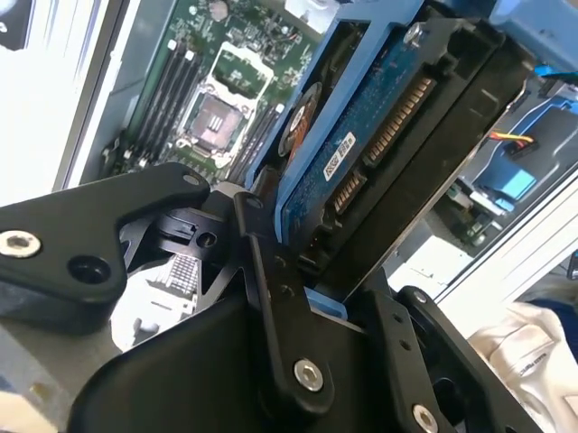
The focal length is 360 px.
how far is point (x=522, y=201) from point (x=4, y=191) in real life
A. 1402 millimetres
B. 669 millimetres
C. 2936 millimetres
B.
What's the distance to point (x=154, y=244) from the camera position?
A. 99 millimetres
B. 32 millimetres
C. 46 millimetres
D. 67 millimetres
A.
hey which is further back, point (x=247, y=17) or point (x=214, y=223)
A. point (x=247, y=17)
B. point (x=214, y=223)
A.
